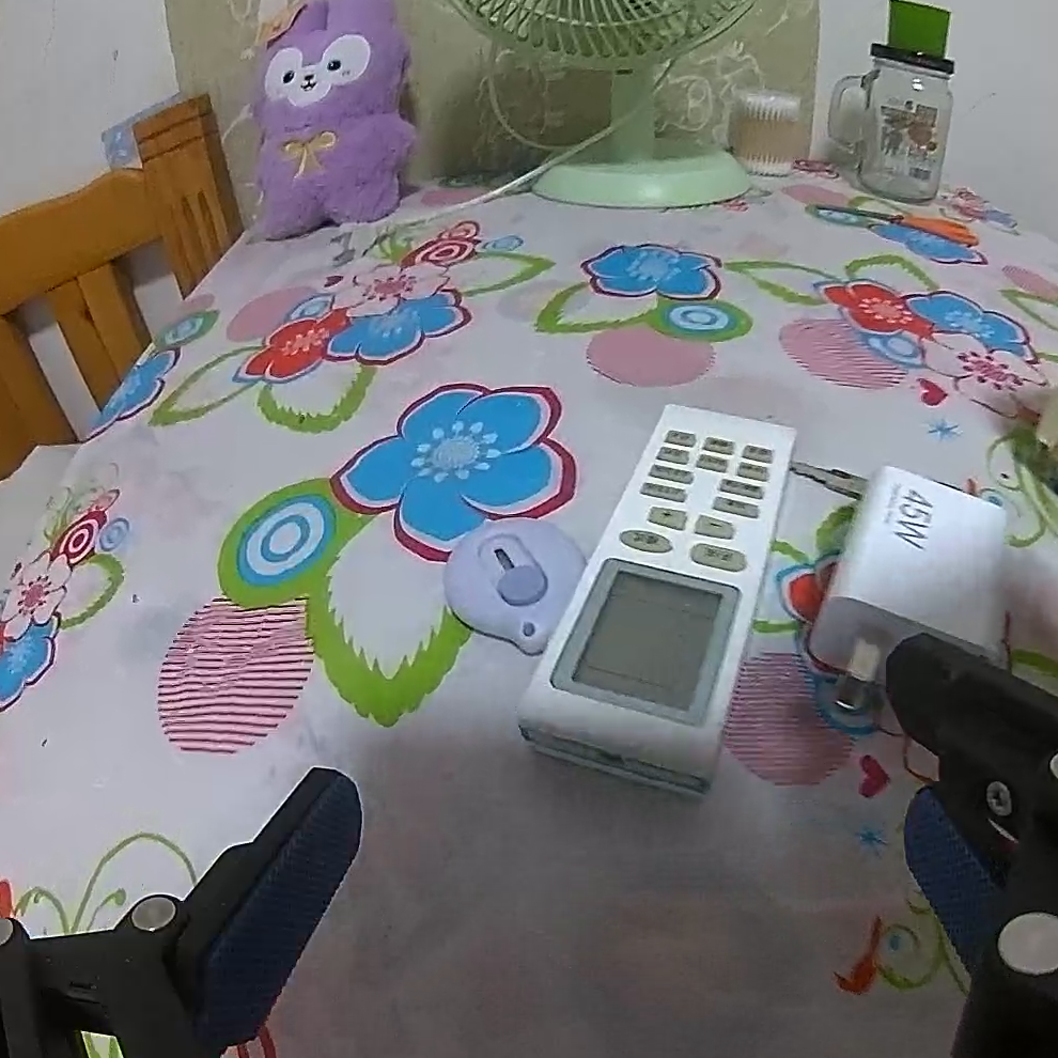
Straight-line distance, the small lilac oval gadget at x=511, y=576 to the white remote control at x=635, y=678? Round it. 5 cm.
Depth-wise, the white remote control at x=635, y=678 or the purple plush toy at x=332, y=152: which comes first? The white remote control.
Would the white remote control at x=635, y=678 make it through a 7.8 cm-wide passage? Yes.
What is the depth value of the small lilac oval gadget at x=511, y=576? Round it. 17 cm.
